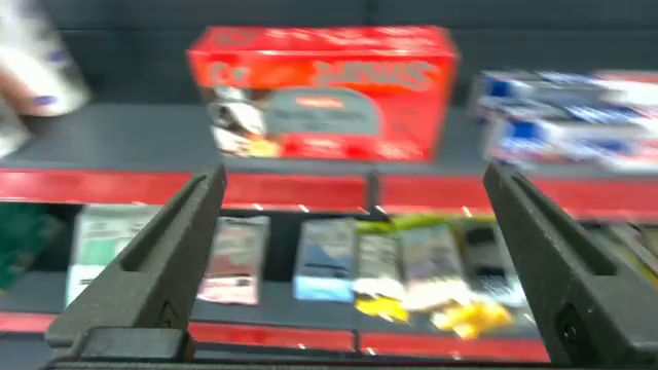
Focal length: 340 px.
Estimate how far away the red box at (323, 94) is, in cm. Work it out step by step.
Actual span ≈ 13.2 cm
Edges: (323, 29), (323, 158)
Span in pixels = 158 - 29 = 129 px
Distance from the camera = focal length * actual span / span in pixels = 340 * 13.2 / 129 = 34.8 cm
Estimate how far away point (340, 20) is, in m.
0.543
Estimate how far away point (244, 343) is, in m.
0.683
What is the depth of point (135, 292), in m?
0.072
